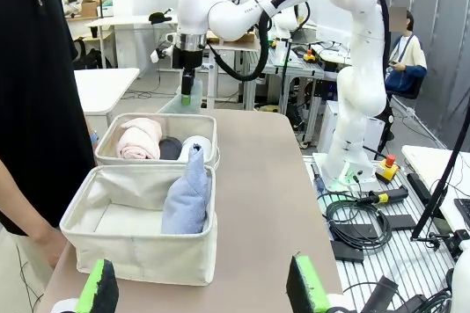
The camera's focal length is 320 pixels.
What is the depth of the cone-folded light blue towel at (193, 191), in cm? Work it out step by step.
Real size ≈ 7.3 cm
Opposite edges: (171, 188), (206, 193)
Apparent size = √((206 − 171)² + (193 − 188)²) = 35 px
Depth = focal length × real size / apparent size = 320 × 7.3 / 35 = 66.7 cm
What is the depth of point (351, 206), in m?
0.99
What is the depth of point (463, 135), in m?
0.56
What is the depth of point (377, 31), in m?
0.74
